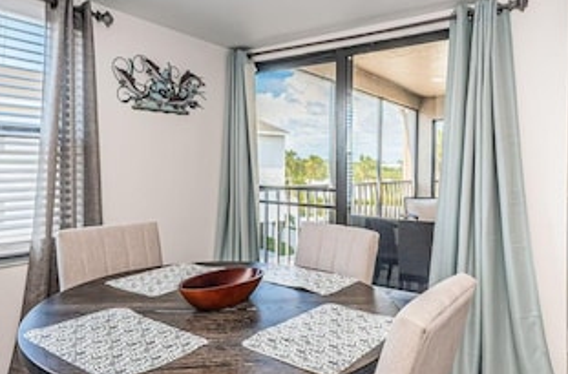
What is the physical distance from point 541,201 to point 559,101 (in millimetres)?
512

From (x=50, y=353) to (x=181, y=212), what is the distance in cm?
213

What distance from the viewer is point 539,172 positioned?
242 cm

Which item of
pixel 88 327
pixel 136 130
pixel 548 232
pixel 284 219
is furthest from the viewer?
pixel 284 219

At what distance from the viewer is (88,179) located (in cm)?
262

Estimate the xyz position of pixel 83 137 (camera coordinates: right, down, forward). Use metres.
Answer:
(-1.10, -0.26, 2.62)

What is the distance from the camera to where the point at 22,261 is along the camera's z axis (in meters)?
2.43

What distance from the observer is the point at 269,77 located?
3703 mm

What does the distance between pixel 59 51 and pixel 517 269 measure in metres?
2.62

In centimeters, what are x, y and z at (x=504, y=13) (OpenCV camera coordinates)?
(115, -89, 247)

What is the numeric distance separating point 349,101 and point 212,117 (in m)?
1.04

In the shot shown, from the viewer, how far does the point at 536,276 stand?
94.3 inches

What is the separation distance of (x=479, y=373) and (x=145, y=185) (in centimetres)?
230

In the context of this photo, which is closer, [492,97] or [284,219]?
[492,97]

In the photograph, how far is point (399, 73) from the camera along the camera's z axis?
11.0 ft

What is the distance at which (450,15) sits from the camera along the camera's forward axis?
2.72 meters

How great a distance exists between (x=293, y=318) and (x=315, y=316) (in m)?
0.07

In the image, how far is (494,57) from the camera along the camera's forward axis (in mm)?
2449

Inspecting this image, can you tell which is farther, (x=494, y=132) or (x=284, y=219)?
(x=284, y=219)

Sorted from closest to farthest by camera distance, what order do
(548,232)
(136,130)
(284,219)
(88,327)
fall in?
(88,327) < (548,232) < (136,130) < (284,219)

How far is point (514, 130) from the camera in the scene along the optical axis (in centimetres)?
241

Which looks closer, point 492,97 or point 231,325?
point 231,325

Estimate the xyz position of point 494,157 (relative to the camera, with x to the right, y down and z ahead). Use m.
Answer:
(1.11, -0.14, 2.45)
